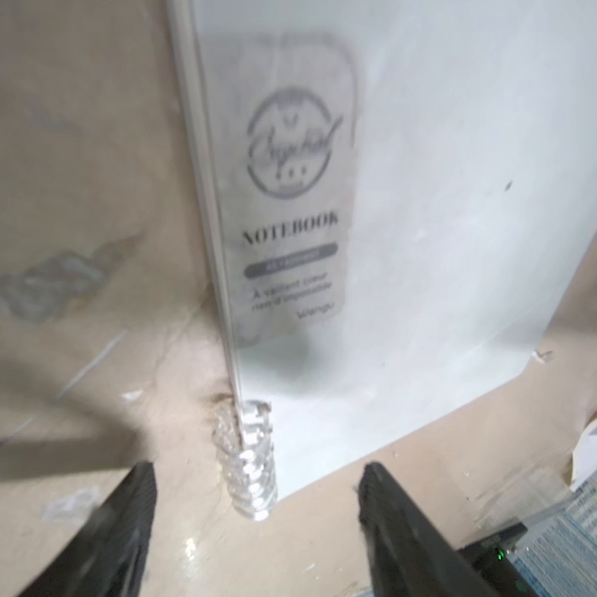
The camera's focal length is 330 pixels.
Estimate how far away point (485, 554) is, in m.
0.413
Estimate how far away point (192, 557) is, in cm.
13.5
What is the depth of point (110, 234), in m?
0.063
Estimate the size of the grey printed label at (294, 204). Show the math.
Real size ≈ 6.0 cm
Opposite edges: (276, 36), (307, 325)
Size in pixels = √((307 - 276)² + (325 - 36)²) = 291 px
